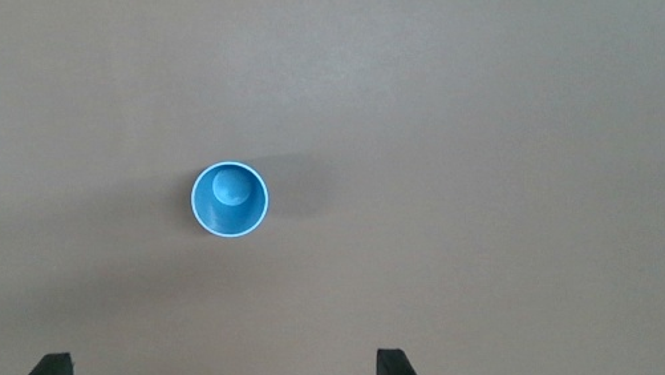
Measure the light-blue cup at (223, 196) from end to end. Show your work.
Physical size ≈ 9.0 cm
Edges: (195, 182), (263, 216)
Size in the image = sqrt((263 - 195)^2 + (216 - 182)^2) = 76 px
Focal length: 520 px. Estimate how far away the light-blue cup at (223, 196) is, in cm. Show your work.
Distance from the camera = focal length * physical size / size in the image = 520 * 9.0 / 76 = 61.6 cm
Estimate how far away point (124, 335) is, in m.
0.647
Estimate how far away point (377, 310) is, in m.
0.644
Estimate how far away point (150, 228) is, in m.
0.635
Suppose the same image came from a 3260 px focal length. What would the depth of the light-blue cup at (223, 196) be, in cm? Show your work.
Distance from the camera = focal length * physical size / size in the image = 3260 * 9.0 / 76 = 386.1 cm
